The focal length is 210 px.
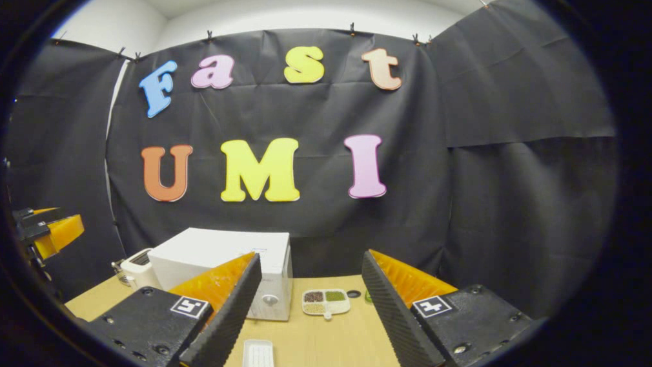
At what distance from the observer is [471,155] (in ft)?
2.458

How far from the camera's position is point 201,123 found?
2.665ft

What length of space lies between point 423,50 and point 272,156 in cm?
113.2

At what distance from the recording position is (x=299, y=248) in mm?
890

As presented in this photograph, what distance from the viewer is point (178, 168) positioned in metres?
0.788

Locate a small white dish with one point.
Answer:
(259, 356)

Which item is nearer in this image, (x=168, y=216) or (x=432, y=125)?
(x=168, y=216)

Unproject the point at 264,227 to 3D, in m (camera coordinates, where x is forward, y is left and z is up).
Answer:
(0.880, 0.272, -0.227)

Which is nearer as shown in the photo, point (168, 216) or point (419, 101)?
point (168, 216)

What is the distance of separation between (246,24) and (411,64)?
101.8 centimetres

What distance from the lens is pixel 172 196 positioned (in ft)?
2.559

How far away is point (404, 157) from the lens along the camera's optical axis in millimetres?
910

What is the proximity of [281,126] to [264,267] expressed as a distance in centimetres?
67.4

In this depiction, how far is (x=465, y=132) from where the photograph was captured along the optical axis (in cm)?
76.9

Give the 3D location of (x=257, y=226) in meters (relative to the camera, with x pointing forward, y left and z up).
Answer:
(0.878, 0.302, -0.222)

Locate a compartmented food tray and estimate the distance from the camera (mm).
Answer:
(326,302), 602 mm

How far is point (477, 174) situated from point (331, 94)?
2.550 feet

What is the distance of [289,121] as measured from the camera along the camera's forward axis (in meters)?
0.879
